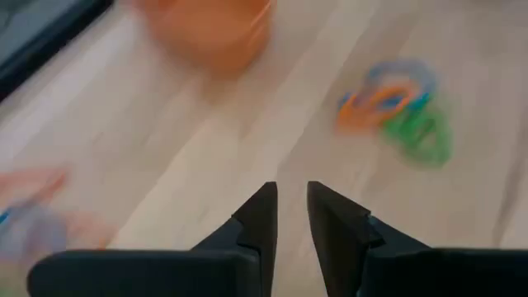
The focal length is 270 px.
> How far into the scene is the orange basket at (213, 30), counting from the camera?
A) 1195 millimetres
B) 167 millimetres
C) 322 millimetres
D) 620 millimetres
C
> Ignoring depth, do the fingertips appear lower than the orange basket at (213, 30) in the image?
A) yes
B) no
A
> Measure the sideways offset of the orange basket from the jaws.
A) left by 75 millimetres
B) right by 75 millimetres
A
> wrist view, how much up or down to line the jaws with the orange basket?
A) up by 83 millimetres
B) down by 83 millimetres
A
